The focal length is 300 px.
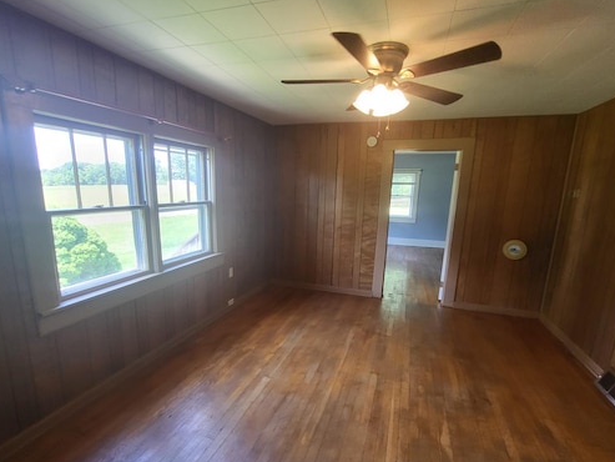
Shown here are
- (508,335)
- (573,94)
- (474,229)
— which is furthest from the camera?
(474,229)

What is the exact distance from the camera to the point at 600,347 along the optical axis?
2.57 metres

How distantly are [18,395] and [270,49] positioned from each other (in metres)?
2.56

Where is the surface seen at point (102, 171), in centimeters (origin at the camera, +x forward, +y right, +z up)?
(217, -146, 41)

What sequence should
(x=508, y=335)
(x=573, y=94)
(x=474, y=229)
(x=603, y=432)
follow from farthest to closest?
(x=474, y=229)
(x=508, y=335)
(x=573, y=94)
(x=603, y=432)

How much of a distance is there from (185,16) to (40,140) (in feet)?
3.64

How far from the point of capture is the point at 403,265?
20.2ft

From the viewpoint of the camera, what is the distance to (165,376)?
2369 millimetres

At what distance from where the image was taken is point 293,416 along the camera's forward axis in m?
1.97

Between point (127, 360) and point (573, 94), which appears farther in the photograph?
point (573, 94)

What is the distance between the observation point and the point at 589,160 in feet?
10.2

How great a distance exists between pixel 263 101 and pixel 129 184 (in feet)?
5.30

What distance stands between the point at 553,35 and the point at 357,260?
3.07m

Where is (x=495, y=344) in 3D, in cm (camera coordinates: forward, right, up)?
(308, 195, -118)

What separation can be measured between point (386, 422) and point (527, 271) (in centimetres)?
295

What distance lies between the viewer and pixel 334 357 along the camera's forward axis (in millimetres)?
2727

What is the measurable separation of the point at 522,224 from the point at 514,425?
254 cm

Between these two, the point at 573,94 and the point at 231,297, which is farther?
the point at 231,297

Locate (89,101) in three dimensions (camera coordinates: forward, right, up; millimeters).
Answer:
(1979, -1400, 816)

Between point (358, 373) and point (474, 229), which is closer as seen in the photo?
point (358, 373)

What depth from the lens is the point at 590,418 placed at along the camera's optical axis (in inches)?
80.1

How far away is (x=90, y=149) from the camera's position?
2.09 m

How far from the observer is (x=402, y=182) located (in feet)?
26.6
